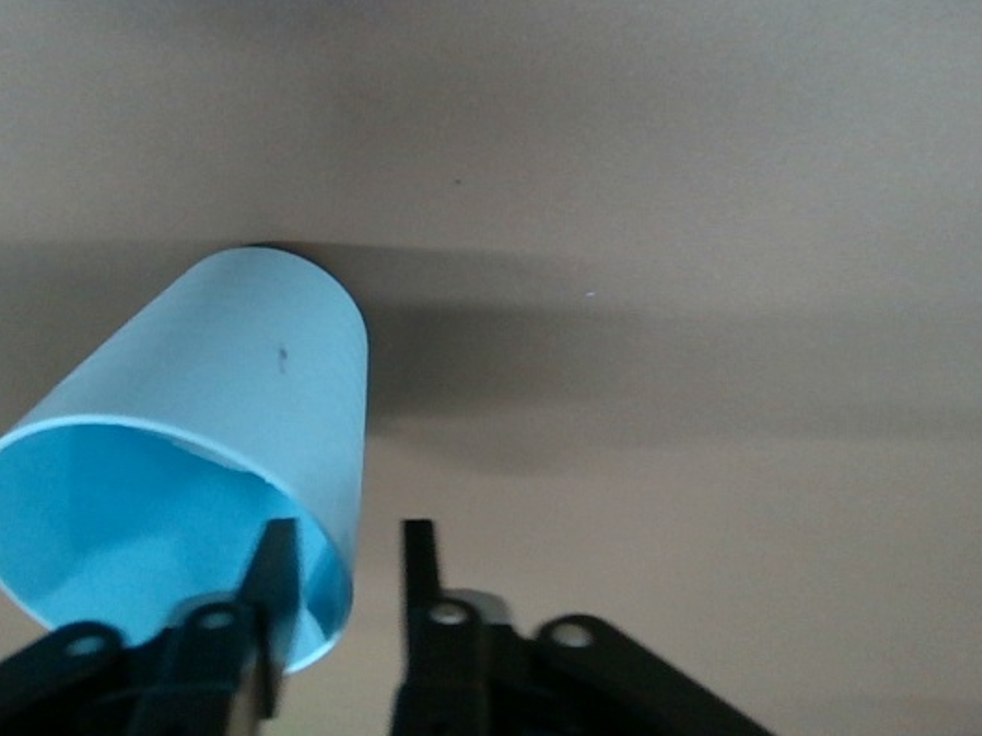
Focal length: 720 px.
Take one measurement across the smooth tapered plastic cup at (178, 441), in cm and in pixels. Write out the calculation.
True size ~ 6.2 cm
Edges: (27, 415), (359, 473)
Size in pixels = sqrt((359 - 27)**2 + (473 - 415)**2) = 337 px
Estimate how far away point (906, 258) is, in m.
0.17
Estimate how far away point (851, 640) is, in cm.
24.2
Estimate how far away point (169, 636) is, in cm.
11.6
